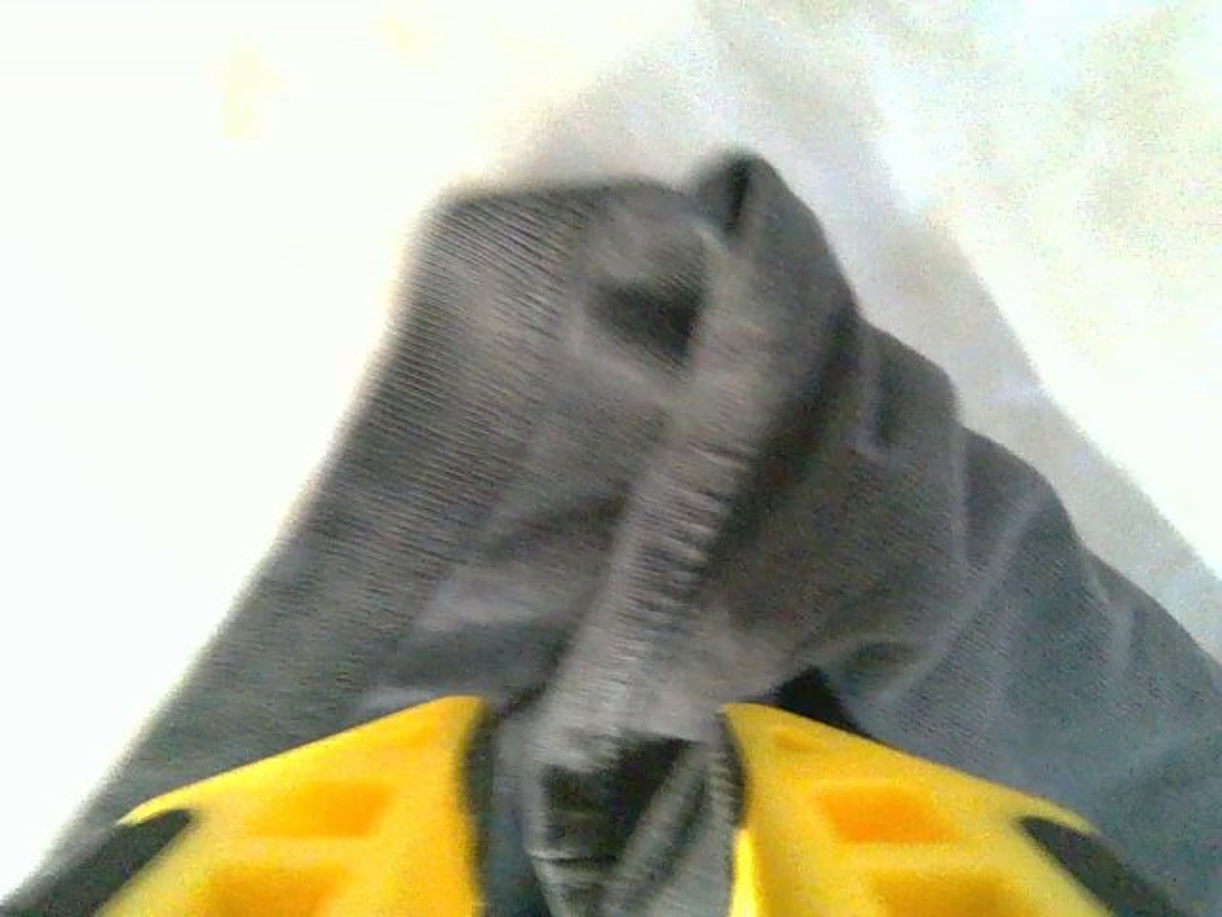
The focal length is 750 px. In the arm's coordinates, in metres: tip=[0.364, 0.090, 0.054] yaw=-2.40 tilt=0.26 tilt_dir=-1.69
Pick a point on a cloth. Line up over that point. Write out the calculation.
Cloth: at (642, 329)
Going straight down, the gripper lands at: (565, 618)
Error right in the image ≈ 0.011 m
Error up in the image ≈ 0.047 m
Image right, in the arm's axes = (cos(yaw), sin(yaw)) = (cos(-2.40), sin(-2.40)) = (-0.737, -0.675)
Image up, in the arm's axes = (-sin(yaw), cos(yaw)) = (0.675, -0.737)
Move = error right × image right + error up × image up = 0.011 × (-0.737, -0.675) + 0.047 × (0.675, -0.737) = (0.024, -0.042) m
New position = tip + move = (0.364, 0.090) + (0.024, -0.042) = (0.388, 0.048) m
Distance to move = √(0.024² + (-0.042)²) = 0.048 m
Lined up before the move (within 0.02 m)? 0.048 ≥ 0.02, so no
